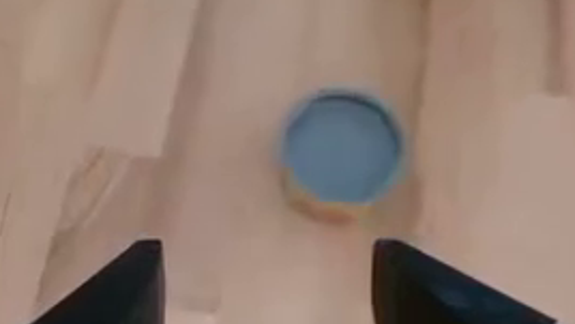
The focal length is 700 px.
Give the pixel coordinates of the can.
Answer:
(344, 153)

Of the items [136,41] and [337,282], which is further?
[136,41]

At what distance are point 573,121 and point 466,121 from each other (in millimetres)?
61

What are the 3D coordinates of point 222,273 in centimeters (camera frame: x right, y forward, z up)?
(-3.5, 36.0, -5.7)

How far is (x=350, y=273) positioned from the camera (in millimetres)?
367

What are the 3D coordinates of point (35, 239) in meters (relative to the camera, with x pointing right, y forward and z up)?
(-0.134, 0.357, -0.041)

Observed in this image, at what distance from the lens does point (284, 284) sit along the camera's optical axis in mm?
361

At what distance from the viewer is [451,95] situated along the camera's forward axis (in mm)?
414

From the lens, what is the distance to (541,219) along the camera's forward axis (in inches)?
15.32

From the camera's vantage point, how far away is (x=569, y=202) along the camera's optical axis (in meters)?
0.40

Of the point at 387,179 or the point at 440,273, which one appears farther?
the point at 387,179

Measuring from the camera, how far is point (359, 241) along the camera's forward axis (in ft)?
1.23

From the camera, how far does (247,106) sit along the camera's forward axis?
0.40 meters

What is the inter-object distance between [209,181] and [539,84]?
0.20 metres

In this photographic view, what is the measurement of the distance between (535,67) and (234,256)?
21.1 centimetres

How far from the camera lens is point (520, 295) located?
1.219ft

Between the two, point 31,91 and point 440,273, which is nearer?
point 440,273

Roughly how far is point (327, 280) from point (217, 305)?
0.06 metres
